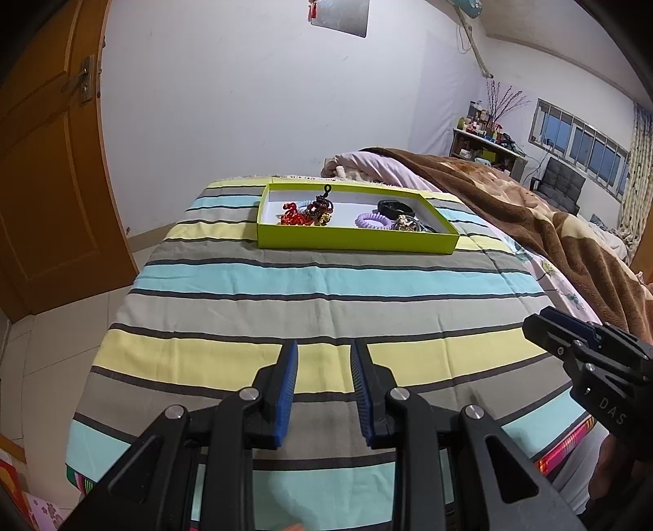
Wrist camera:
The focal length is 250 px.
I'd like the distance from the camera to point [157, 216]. 109.3 centimetres.
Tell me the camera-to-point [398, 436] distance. 6.7 centimetres.
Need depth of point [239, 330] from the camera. 20.6 centimetres.
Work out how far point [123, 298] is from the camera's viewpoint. 82.9 centimetres.
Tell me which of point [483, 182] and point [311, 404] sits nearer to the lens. Point [311, 404].
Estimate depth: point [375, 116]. 142.0 centimetres.
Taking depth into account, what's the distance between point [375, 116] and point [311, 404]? 177.9 centimetres.
